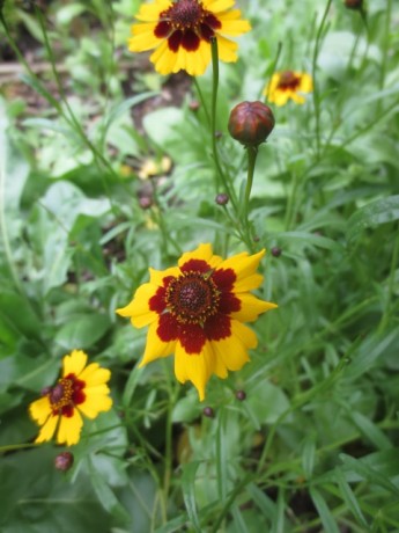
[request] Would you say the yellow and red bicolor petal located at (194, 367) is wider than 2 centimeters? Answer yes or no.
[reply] no
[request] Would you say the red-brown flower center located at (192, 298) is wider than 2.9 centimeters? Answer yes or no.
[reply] no
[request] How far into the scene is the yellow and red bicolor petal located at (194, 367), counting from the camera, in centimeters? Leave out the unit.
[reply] 16.0
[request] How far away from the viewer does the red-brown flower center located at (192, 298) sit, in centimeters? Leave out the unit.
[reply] 16.4
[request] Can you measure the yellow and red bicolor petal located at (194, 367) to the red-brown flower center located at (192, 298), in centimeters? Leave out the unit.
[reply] 1.5
